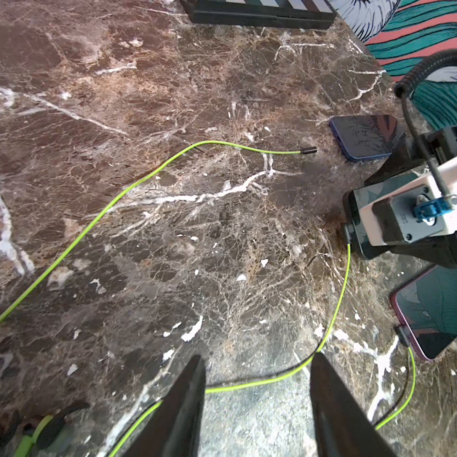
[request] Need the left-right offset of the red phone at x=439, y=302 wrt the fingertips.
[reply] Right: 21.9 centimetres
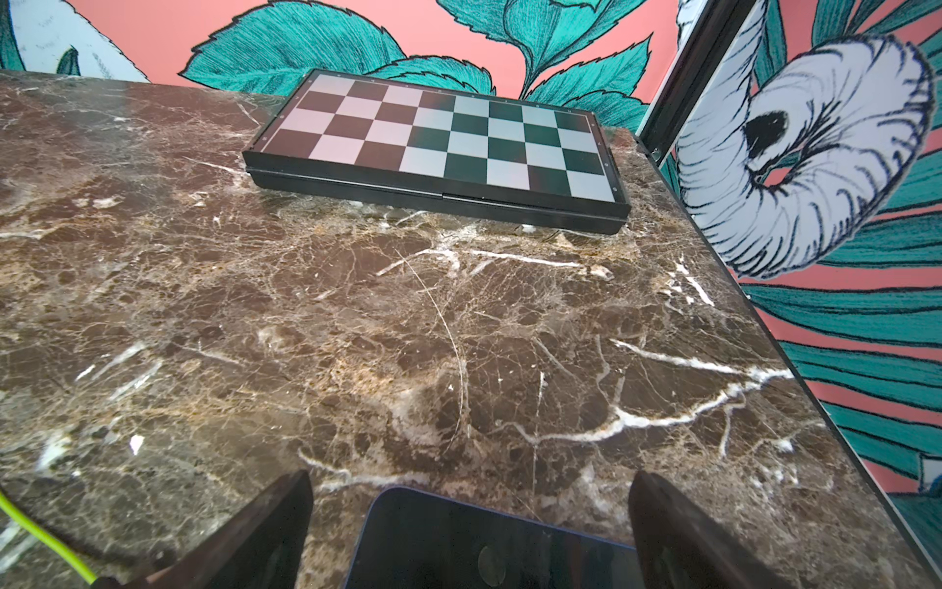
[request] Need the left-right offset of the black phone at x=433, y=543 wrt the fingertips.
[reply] Left: 1.4 centimetres
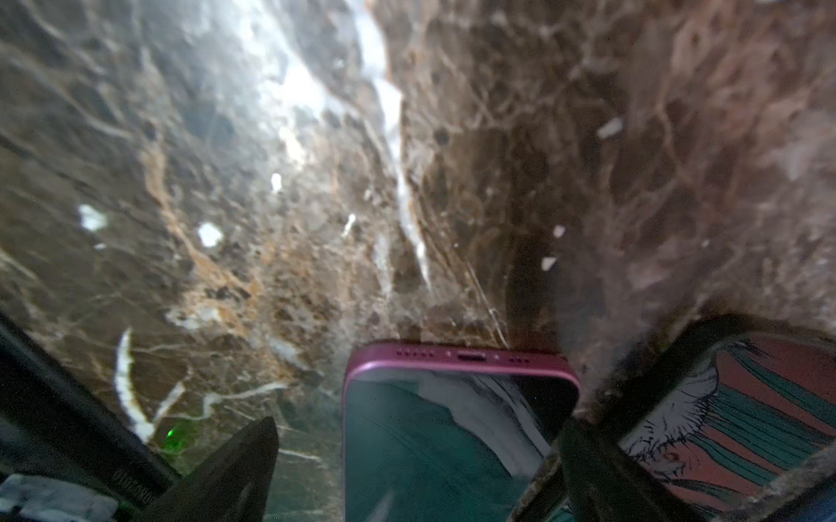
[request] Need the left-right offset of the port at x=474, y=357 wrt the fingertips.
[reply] Right: 1.7 centimetres
